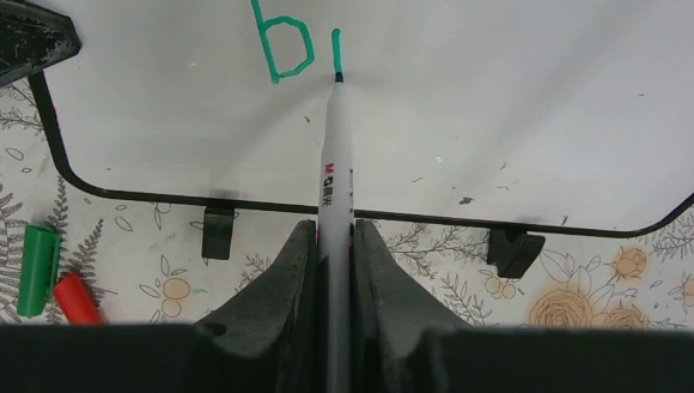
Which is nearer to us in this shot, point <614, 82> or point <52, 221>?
Point <614, 82>
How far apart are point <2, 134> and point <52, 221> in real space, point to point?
About 46 millimeters
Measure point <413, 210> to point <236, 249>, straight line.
About 91 millimeters
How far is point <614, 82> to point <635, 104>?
About 18 millimeters
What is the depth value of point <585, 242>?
About 301 millimeters
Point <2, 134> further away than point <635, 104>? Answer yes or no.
Yes
